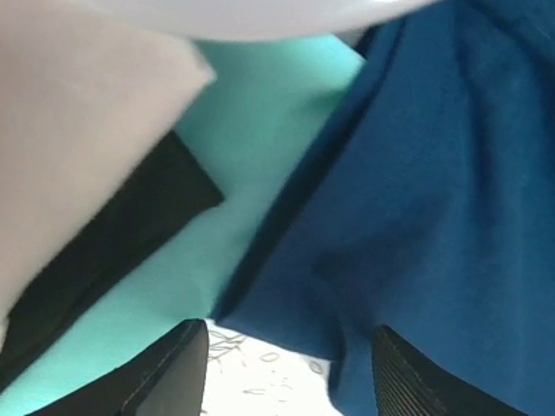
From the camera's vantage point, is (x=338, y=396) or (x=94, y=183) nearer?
(x=94, y=183)

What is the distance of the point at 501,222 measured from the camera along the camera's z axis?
5.95 inches

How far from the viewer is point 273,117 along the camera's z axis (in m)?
0.134

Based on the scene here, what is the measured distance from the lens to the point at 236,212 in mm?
145

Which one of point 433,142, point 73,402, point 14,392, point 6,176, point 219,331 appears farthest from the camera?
point 219,331

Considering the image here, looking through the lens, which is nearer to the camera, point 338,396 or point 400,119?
point 400,119

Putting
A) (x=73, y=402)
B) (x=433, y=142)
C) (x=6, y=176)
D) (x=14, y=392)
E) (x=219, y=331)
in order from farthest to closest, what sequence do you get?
1. (x=219, y=331)
2. (x=14, y=392)
3. (x=433, y=142)
4. (x=6, y=176)
5. (x=73, y=402)

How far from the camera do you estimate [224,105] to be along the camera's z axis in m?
0.135

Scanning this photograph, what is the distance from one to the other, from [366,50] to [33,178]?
7.6 cm

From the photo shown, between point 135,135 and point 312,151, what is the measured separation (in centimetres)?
4.3

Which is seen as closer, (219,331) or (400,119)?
(400,119)

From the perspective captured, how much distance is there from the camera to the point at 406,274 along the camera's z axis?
15.5 cm

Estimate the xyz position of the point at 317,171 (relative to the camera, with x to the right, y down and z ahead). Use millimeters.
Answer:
(10, -9, 138)

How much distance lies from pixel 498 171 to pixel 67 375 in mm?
134

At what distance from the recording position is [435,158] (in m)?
0.139

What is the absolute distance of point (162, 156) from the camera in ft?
0.454

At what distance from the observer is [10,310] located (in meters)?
0.143

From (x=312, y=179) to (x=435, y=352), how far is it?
0.244 feet

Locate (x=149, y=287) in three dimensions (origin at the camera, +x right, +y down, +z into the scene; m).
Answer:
(-0.035, 0.022, 0.154)

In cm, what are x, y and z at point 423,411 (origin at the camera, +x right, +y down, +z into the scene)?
(2.3, 3.2, 8.6)

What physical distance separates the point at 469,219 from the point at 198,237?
75mm

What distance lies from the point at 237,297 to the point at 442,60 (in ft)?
0.263

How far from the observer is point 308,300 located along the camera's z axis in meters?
0.156
